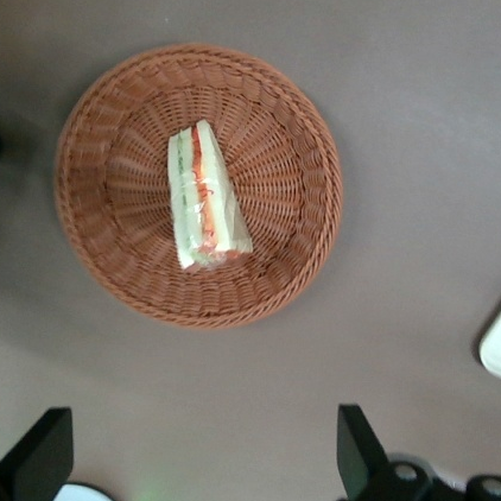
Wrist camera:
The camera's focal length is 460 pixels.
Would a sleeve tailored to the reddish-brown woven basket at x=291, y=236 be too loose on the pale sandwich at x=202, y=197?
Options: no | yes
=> yes
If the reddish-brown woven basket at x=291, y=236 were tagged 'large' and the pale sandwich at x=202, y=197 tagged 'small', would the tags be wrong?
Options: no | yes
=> no
